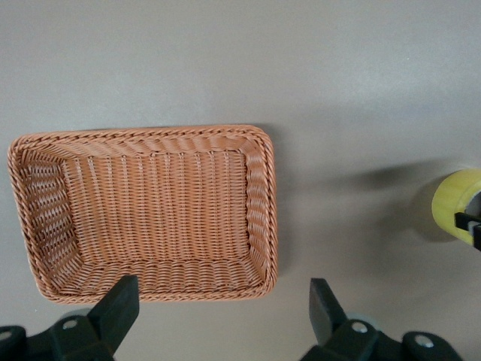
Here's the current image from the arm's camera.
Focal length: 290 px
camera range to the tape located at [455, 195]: 41.4 centimetres
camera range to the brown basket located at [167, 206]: 44.7 centimetres
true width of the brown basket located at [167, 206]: 24.4 centimetres
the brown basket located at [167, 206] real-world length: 34.5 centimetres
